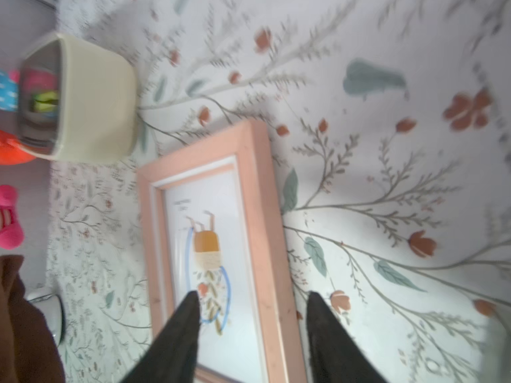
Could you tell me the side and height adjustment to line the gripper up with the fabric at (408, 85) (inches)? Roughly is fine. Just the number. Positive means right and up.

[3, 3]

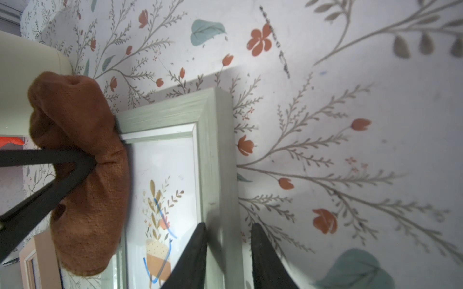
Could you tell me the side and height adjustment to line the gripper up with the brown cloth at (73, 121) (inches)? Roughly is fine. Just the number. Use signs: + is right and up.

[-5, 2]

